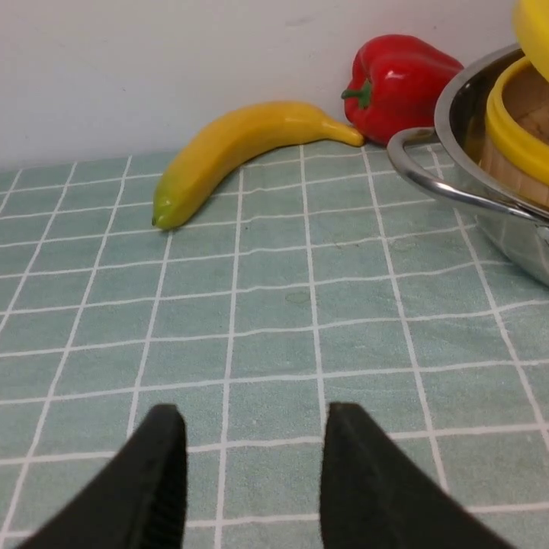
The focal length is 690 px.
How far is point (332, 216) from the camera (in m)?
0.452
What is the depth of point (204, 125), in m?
0.565
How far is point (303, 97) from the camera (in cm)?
55.0
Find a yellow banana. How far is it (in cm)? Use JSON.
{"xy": [264, 126], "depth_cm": 51.7}
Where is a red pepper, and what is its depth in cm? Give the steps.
Location: (404, 71)
Edges: (369, 138), (420, 40)
Size in pixels = √((420 − 369)² + (138 − 40)²) = 110 px
True size ≈ 7.6 cm
Distance = focal length × true size / size in pixels = 690 × 7.6 / 110 = 47.7 cm
